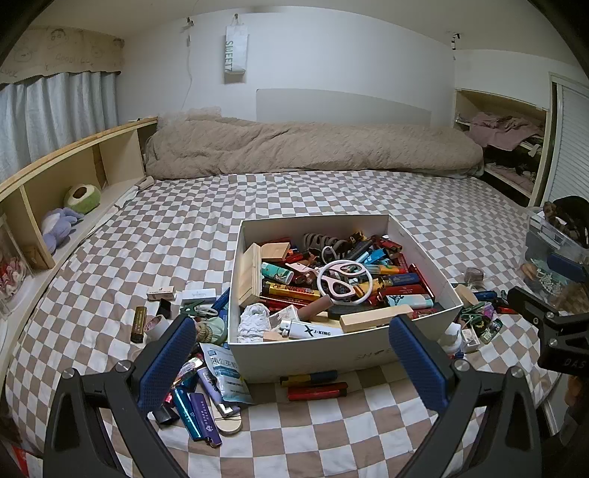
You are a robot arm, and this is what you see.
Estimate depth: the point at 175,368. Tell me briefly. Looks like 7.9 centimeters.
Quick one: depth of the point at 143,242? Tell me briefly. I'd estimate 53.4 centimeters.
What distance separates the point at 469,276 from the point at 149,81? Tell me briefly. 169.2 centimeters or so.
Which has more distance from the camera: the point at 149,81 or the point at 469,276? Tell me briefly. The point at 149,81 is further.
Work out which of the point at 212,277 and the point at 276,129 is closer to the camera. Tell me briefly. I'd say the point at 212,277.
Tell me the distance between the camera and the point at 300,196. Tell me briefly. That's 79.2 centimeters.
